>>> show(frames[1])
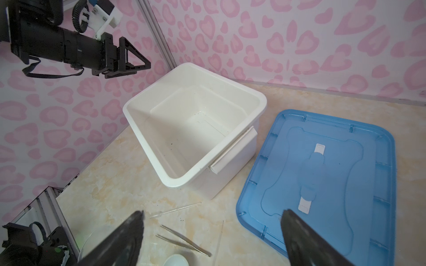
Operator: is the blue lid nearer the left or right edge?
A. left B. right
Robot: B. right
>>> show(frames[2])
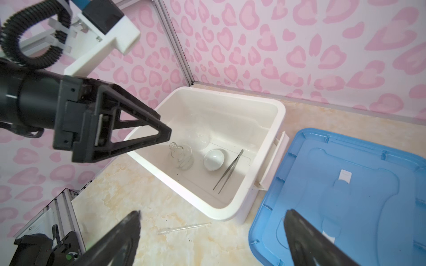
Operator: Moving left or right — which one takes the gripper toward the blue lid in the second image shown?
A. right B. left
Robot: A. right
